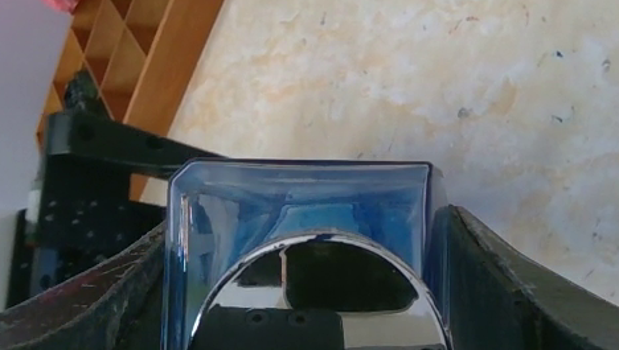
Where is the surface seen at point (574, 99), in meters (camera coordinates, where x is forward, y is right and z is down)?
(0.279, 0.134, -0.038)

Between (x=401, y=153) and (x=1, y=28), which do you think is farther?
(x=1, y=28)

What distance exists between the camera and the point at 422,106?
353mm

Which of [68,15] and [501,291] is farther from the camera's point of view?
[68,15]

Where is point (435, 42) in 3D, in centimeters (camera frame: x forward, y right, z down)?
(34.9, 7.9, -8.3)

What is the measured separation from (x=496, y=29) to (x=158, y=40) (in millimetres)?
338

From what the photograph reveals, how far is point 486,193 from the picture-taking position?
0.314 meters

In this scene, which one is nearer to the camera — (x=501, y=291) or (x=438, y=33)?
(x=501, y=291)

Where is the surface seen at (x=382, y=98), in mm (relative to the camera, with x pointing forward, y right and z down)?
(380, 50, -52)

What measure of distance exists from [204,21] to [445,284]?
0.466m

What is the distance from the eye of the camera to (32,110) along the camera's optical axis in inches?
33.49

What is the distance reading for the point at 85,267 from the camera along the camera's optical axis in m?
0.273

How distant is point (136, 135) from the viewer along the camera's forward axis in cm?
27.5

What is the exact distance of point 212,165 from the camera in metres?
0.133

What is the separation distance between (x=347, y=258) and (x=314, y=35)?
0.350 metres

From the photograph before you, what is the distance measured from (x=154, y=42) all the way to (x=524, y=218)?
390 mm

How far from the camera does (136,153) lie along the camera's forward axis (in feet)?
0.895

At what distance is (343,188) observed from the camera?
13.2 cm

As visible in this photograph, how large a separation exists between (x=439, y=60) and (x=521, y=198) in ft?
0.334

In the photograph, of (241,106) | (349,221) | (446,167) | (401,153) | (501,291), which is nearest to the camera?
(501,291)

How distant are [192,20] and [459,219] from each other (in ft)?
1.528

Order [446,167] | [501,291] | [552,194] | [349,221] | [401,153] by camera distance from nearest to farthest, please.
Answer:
[501,291]
[349,221]
[552,194]
[446,167]
[401,153]

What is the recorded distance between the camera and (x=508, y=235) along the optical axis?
301mm
